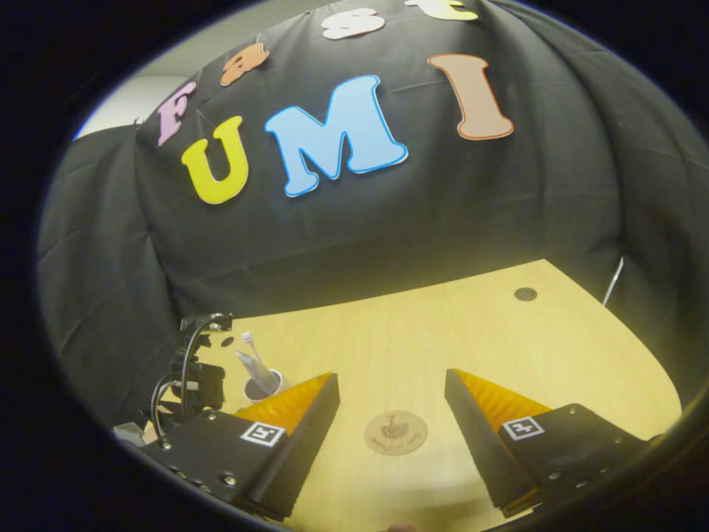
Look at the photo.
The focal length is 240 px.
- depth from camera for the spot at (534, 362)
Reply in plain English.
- The range from the camera to the spot at (534, 362) is 0.247 m.
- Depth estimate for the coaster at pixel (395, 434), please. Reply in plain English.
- The coaster at pixel (395, 434) has a depth from the camera of 0.225 m.
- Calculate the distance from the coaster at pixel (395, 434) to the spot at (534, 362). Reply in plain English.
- The coaster at pixel (395, 434) and the spot at (534, 362) are 0.230 m apart.
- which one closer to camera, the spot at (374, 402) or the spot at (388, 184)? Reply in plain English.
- From the camera's viewpoint, the closer of the spot at (374, 402) and the spot at (388, 184) is the spot at (374, 402).
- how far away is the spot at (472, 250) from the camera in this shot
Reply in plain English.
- From where the picture was taken, the spot at (472, 250) is about 0.552 m away.
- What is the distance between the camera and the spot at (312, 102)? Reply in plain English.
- The distance between the lens and the spot at (312, 102) is 0.497 m.
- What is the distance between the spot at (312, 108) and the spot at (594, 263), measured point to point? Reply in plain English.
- The spot at (594, 263) lies at a distance from the spot at (312, 108) of about 0.935 m.
